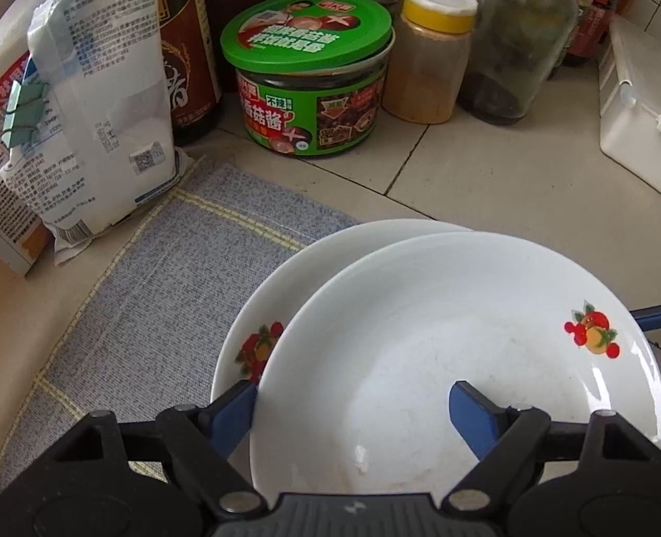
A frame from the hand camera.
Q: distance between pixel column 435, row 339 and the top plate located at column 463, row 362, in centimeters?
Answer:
roughly 1.6 cm
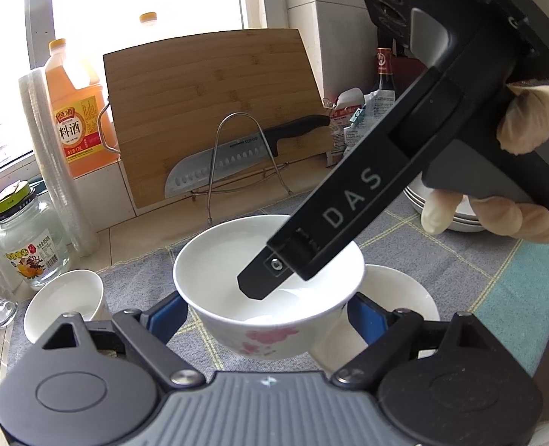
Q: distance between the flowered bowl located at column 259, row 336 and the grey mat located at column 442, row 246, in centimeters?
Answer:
roughly 31.5 cm
